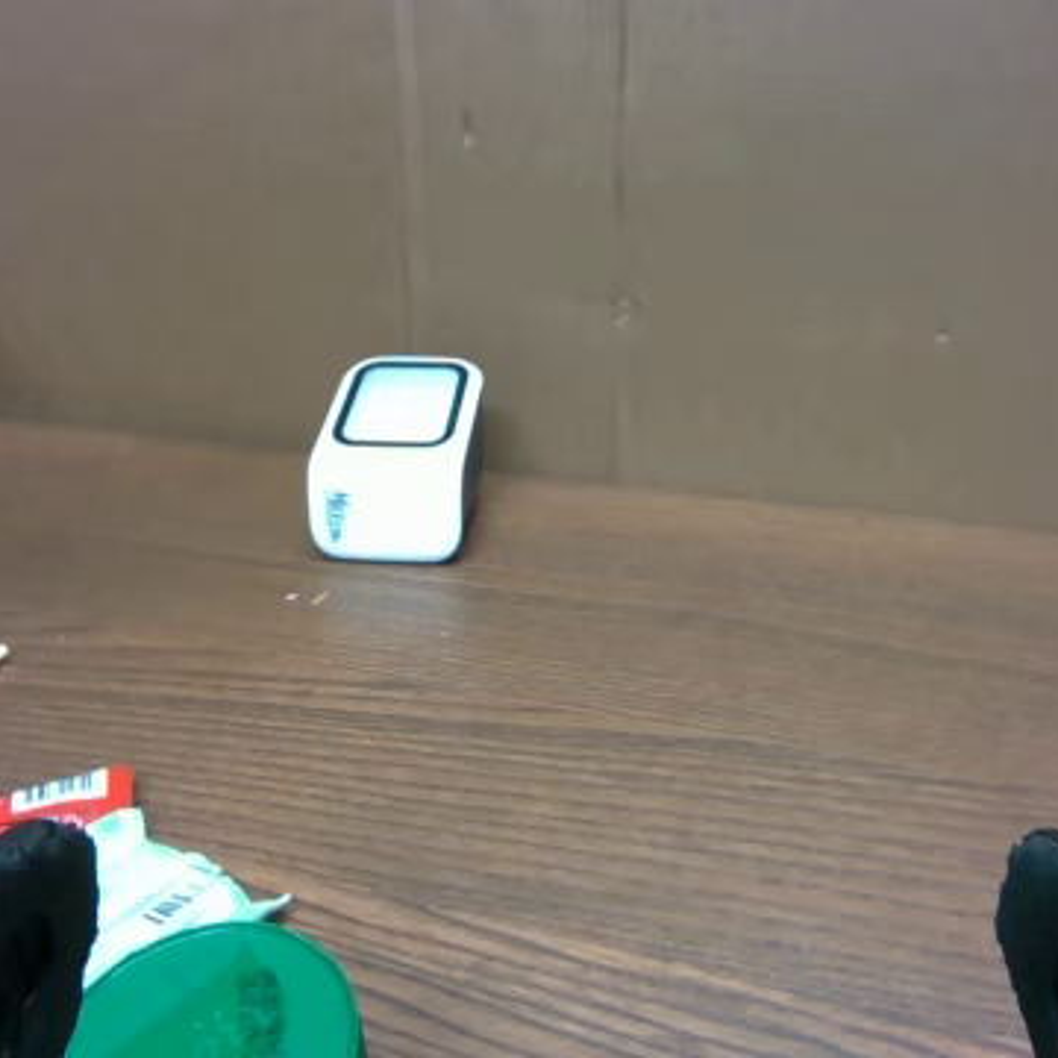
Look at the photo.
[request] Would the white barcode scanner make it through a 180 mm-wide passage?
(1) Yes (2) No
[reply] (1) Yes
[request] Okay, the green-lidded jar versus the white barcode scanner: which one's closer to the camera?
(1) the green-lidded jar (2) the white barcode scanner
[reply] (1) the green-lidded jar
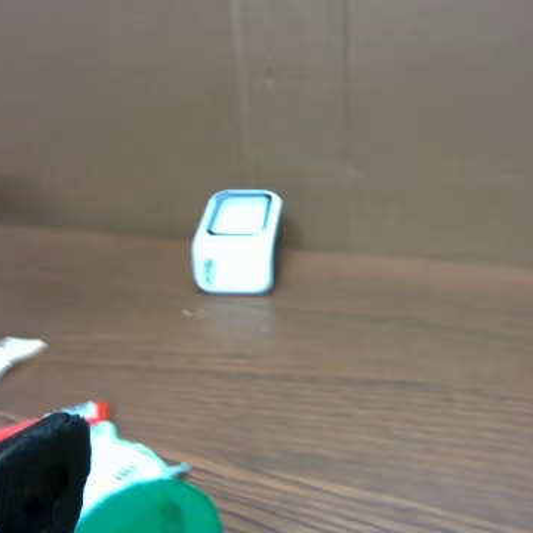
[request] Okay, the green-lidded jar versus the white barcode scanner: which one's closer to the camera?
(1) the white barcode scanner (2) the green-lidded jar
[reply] (2) the green-lidded jar
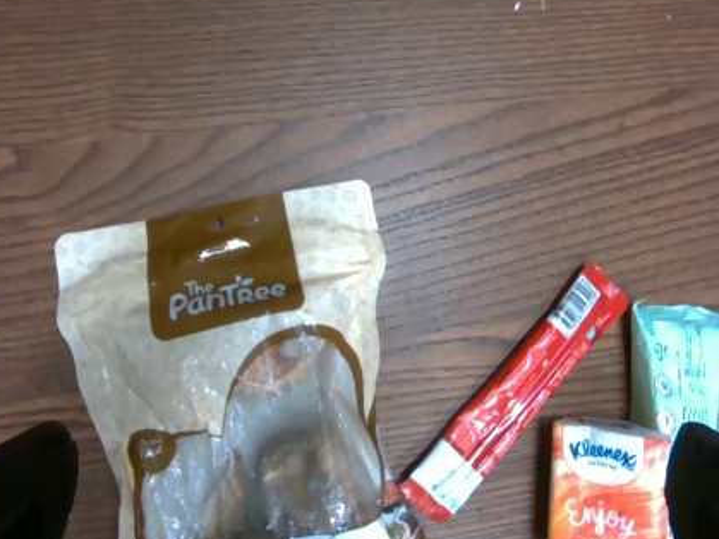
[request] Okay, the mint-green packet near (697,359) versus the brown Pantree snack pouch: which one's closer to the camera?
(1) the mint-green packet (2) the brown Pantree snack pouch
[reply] (2) the brown Pantree snack pouch
